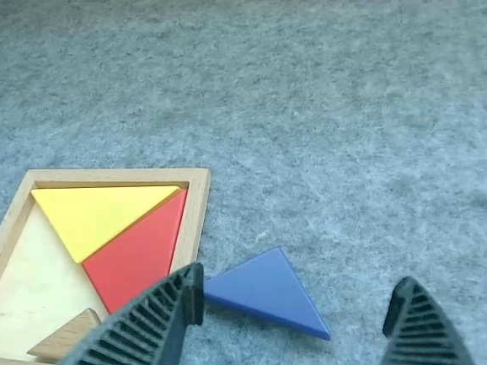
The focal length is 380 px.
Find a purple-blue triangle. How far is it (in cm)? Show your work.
Pixel: (263, 287)
Opposite edges: (265, 317), (285, 255)
Span in pixels = √((285 − 265)² + (317 − 255)²) = 65 px
Physical span ≈ 3.0 cm
Distance = focal length × physical span ÷ span in pixels = 380 × 3.0 ÷ 65 = 17.5 cm
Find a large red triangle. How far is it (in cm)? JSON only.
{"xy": [136, 259], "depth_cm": 19.3}
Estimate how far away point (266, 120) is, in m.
0.241
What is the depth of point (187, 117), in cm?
25.6
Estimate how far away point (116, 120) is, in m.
0.267
